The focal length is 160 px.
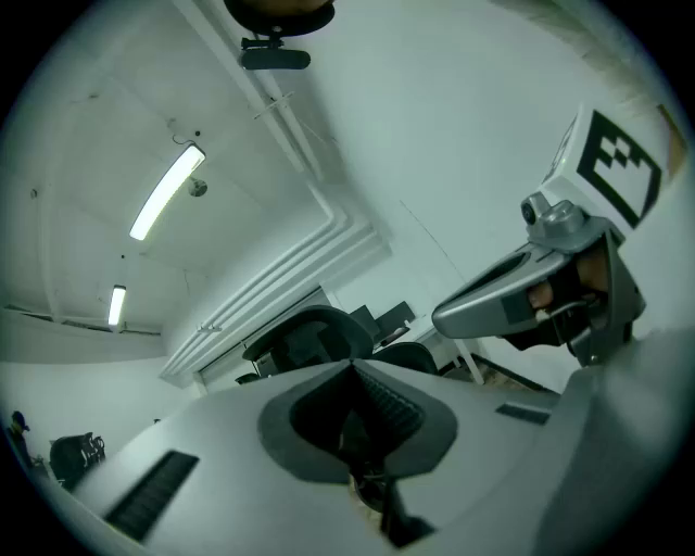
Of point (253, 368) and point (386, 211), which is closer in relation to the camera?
point (386, 211)

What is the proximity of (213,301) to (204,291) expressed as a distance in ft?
1.03

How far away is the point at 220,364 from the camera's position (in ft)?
7.83

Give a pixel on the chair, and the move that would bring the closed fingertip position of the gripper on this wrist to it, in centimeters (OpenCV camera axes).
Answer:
[316, 336], offset (-7.6, 6.9, 21.8)

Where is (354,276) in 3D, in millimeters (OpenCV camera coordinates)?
(65, -14, 1983)

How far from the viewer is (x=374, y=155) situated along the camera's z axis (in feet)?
3.44

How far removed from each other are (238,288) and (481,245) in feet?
9.16

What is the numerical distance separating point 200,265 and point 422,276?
11.077 ft

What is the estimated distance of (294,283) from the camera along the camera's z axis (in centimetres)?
210.0

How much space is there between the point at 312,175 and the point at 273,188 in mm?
647

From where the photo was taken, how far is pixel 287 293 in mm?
2113

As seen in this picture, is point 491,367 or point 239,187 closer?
point 491,367

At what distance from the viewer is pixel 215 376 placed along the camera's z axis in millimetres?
2379

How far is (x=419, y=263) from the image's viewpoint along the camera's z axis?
5.057 feet

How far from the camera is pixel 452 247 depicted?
0.93 m

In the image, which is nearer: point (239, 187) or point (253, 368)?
point (239, 187)

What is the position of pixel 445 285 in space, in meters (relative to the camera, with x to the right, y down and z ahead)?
(0.824, 0.065, 1.280)

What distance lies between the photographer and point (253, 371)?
223.8cm
